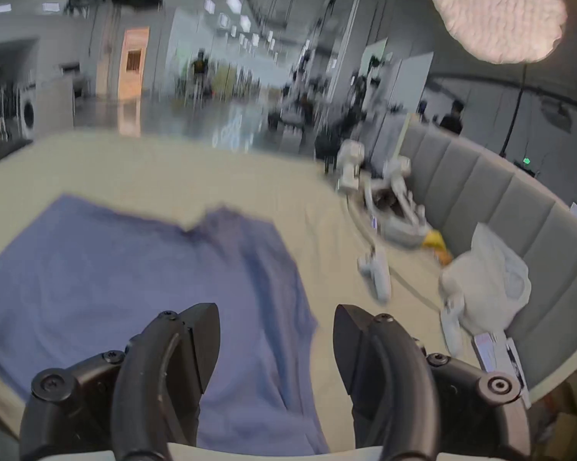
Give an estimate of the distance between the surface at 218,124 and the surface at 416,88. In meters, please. It's about 3.143 m.
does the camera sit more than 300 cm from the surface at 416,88 no
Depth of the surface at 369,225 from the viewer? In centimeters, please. Around 65.2 cm.
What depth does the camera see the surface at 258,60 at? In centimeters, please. Roughly 527.2 cm.
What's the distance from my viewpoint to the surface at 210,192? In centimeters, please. Around 58.1 cm.
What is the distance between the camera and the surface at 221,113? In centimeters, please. About 424.0 cm from the camera.
